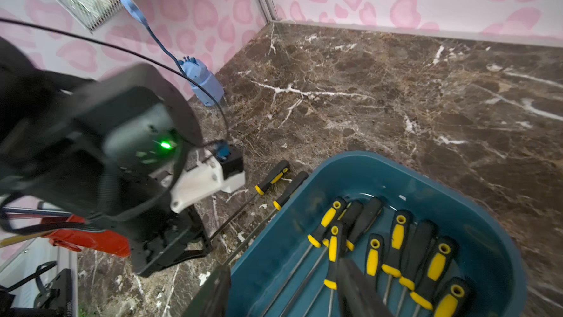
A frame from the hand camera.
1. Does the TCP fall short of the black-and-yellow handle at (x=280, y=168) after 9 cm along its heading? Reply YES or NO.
YES
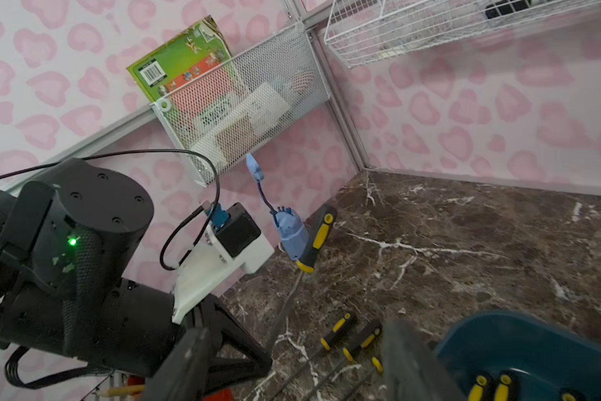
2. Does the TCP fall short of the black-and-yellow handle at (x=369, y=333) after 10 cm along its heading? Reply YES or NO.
YES
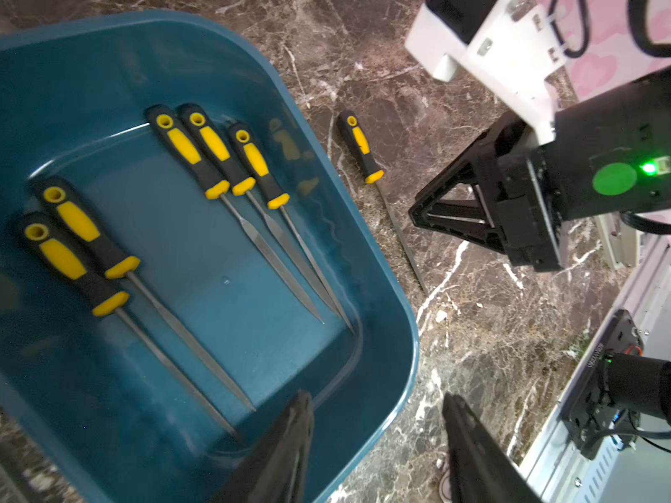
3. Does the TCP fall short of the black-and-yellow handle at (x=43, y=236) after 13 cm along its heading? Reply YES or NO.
NO
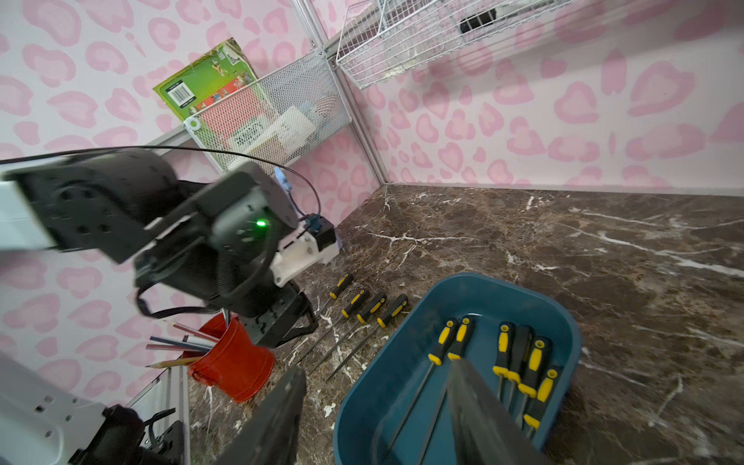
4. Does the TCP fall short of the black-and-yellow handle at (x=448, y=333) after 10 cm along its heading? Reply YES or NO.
YES
